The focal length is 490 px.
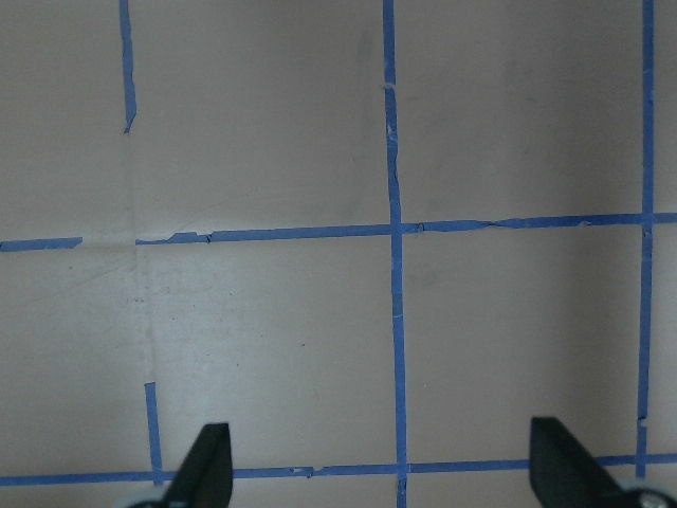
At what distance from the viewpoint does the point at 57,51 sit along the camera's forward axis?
1.498 ft

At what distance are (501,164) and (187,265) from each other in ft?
1.029

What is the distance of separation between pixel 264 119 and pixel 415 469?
1.222 ft

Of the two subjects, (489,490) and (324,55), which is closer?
(324,55)

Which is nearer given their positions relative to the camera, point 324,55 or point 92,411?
point 324,55

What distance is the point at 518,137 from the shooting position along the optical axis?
459 mm

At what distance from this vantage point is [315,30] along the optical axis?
45.2 centimetres

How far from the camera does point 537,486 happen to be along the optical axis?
0.140 meters

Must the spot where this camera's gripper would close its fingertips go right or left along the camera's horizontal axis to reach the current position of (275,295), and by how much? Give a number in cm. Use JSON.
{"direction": "left", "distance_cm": 7.5}

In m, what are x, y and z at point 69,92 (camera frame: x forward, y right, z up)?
(0.461, -0.255, 0.152)

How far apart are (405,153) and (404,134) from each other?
0.018 m

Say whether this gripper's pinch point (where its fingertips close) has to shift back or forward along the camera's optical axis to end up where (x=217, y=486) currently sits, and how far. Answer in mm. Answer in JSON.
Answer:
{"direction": "back", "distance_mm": 31}

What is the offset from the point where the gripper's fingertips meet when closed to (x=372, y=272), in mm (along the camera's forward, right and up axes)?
(313, 19, 40)

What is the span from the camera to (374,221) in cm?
46.9

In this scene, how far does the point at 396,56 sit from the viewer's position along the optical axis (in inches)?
17.85

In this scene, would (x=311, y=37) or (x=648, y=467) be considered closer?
(x=311, y=37)

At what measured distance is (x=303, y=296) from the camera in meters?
0.477

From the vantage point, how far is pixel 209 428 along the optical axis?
141mm

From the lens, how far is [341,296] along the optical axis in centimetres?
47.6

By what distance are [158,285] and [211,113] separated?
0.172 metres

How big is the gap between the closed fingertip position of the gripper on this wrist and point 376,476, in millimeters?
373

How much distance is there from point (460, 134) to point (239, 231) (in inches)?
8.95

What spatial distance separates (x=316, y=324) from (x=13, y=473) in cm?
35.0

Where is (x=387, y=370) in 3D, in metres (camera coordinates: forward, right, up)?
(0.483, 0.046, -0.115)

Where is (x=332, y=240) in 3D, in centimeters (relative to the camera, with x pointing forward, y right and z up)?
(47.1, -0.8, 1.3)
